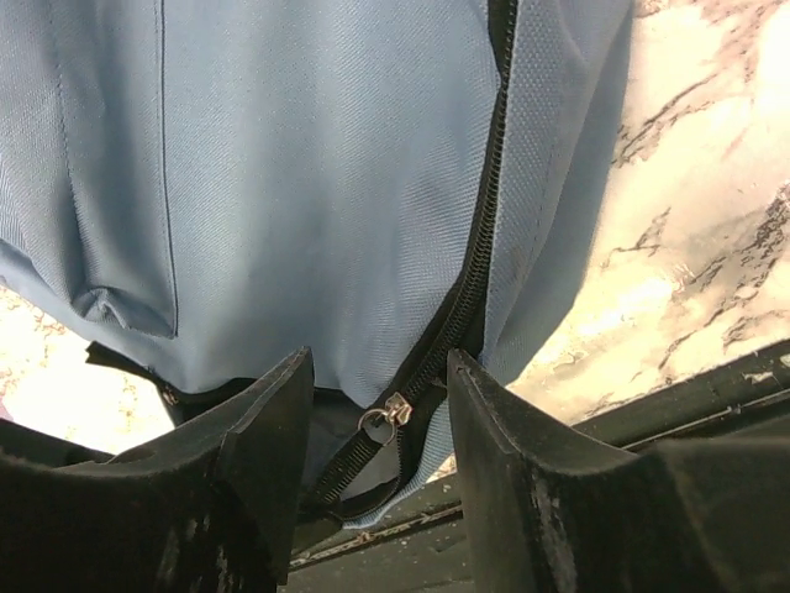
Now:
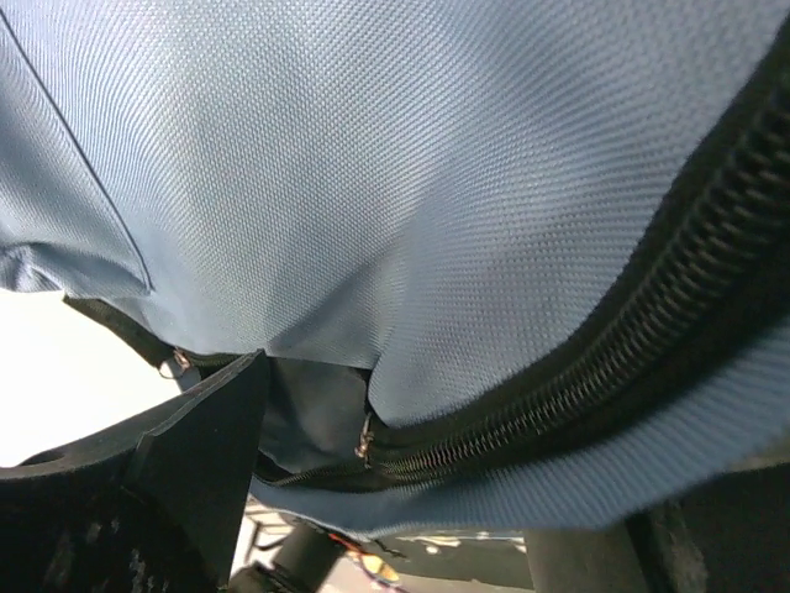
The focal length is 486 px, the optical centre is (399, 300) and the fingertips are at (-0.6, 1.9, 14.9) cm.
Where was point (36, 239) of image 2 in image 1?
[113, 285]
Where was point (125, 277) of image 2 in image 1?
[161, 323]
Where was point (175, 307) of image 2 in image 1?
[185, 351]
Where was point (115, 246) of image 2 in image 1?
[162, 300]
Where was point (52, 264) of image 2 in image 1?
[118, 303]
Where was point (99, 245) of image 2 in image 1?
[152, 297]
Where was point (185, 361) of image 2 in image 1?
[174, 399]
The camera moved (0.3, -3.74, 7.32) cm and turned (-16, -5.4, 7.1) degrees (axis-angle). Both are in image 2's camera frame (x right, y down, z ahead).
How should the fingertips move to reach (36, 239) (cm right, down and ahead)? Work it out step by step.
Match in image 1: (113, 285)
Lens distortion: small
Corrected for the turn = (113, 285) rotated by (16, 5.4, -7.1) degrees = (154, 182)
Parallax in x = 154 - 36 = 118 px
Pixels from centre = 154 - 399 = -245 px
Depth = (focal length * move right - pixels from centre * move ahead) / parallax = (486 * 0.3 - (-245) * 7.32) / 118 = (145.8 - (-1793.4)) / 118 = 1939.2 / 118 = 16.4 cm
Right of the camera ~ -12.4 cm
Down from the camera ~ -2.1 cm
Offset = (right, down, depth) - fingertips = (-12.4, -2.1, 16.4) - (-0.6, 1.9, 14.9) = (-11.8, -4.0, 1.5) cm
If I closed now, would that point be between the fingertips? no
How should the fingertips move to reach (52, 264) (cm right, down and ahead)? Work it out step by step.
Match in image 1: (118, 303)
Lens distortion: small
Corrected for the turn = (118, 303) rotated by (16, 5.4, -7.1) degrees = (164, 199)
Parallax in x = 164 - 52 = 112 px
Pixels from centre = 164 - 399 = -235 px
Depth = (focal length * move right - pixels from centre * move ahead) / parallax = (486 * 0.3 - (-235) * 7.32) / 112 = (145.8 - (-1720.2)) / 112 = 1866 / 112 = 16.7 cm
Right of the camera ~ -12.1 cm
Down from the camera ~ -1.2 cm
Offset = (right, down, depth) - fingertips = (-12.1, -1.2, 16.7) - (-0.6, 1.9, 14.9) = (-11.5, -3.1, 1.8) cm
If I closed now, would that point be between the fingertips? no
